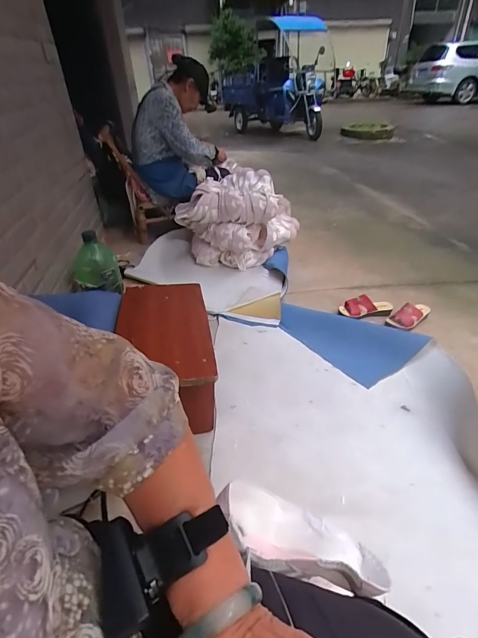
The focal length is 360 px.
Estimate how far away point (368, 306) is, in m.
1.375
